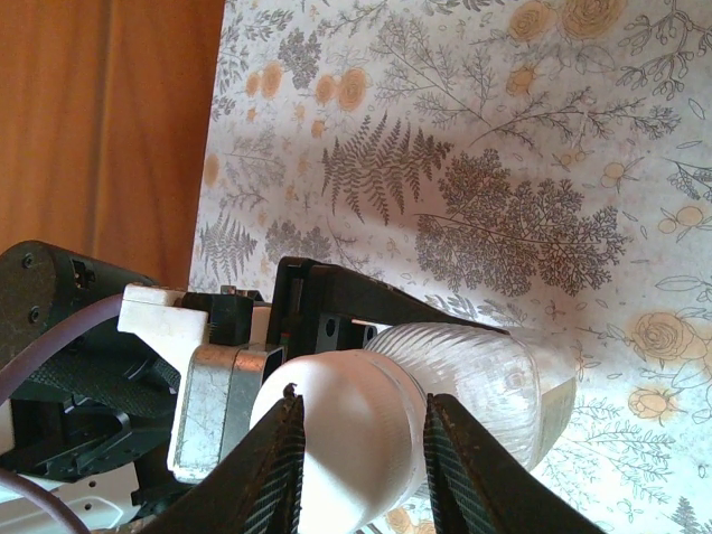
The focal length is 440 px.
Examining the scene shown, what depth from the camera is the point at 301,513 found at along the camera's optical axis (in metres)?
0.097

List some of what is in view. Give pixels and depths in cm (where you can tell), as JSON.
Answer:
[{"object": "white cap", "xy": [345, 424], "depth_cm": 9.4}, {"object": "clear plastic jar", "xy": [468, 374]}]

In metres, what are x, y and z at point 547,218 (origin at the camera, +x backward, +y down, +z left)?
(-0.286, -0.032, -0.126)

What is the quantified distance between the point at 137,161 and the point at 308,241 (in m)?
0.350

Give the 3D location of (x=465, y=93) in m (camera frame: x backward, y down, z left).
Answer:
(-0.331, -0.132, -0.083)

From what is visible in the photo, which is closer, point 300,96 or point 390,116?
point 390,116

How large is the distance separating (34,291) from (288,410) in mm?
148

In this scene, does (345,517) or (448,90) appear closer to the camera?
(345,517)

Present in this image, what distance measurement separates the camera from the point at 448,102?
341 mm

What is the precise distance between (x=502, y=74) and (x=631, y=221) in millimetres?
137

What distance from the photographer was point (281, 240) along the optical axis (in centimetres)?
50.2

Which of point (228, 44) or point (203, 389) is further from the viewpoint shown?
point (228, 44)

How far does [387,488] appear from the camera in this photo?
0.301 ft

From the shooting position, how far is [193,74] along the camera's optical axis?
2.174 ft

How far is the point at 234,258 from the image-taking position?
0.579 metres

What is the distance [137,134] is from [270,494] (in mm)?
684

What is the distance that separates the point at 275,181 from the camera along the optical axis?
20.07 inches

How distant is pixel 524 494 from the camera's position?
0.054 m
